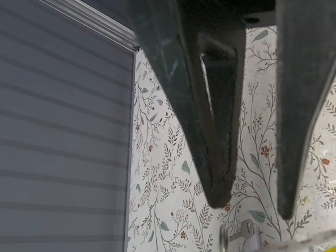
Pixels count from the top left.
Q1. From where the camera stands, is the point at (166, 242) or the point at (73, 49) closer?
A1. The point at (166, 242).

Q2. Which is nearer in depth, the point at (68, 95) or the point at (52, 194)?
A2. The point at (52, 194).

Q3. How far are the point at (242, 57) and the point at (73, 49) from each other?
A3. Roughly 70.9 centimeters.

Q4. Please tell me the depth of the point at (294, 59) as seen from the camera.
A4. Roughly 6.3 centimeters.

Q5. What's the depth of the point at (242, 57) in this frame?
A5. Roughly 12.1 centimeters.

